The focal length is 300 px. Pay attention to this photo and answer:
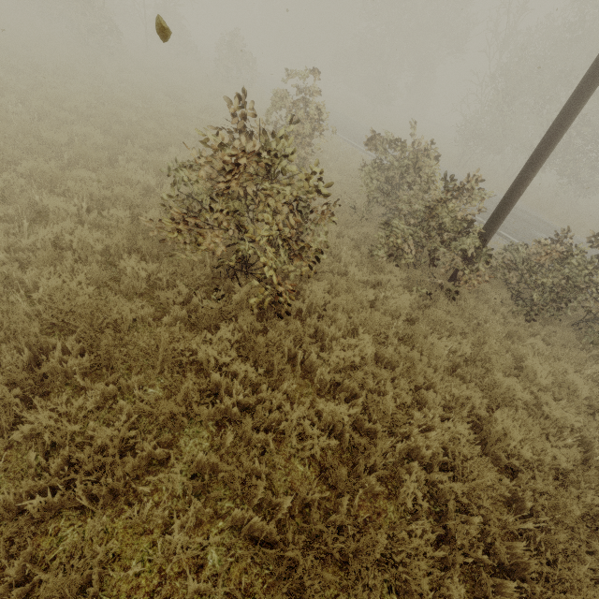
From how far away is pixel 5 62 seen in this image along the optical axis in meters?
10.5

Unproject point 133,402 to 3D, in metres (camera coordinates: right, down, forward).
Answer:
(-1.87, 1.16, 3.37)

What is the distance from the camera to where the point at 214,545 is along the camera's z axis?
2.89 m

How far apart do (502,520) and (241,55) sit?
90.8ft

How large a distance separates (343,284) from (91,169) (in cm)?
657

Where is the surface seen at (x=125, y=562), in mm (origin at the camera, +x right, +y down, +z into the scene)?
(-1527, 2318, 2635)

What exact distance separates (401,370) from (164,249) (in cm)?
501

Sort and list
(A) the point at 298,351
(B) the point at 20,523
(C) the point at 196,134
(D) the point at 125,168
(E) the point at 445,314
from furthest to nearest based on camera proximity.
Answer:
(C) the point at 196,134 > (D) the point at 125,168 > (E) the point at 445,314 > (A) the point at 298,351 > (B) the point at 20,523

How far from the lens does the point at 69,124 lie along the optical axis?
328 inches

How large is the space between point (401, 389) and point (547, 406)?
2.59 meters

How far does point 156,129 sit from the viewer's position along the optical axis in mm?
9859

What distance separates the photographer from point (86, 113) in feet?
31.6

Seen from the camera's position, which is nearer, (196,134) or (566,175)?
(196,134)

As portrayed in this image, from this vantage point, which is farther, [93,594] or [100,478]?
[100,478]

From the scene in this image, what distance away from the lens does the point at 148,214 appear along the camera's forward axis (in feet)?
19.7

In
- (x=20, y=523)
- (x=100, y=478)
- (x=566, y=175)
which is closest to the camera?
(x=20, y=523)

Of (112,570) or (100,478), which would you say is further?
(100,478)

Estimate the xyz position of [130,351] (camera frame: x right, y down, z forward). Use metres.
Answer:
(-2.07, 0.64, 3.67)

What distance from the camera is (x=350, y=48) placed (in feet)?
103

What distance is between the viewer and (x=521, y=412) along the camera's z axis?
5.02m

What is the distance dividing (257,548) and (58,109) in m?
11.7

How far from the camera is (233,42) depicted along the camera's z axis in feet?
69.4
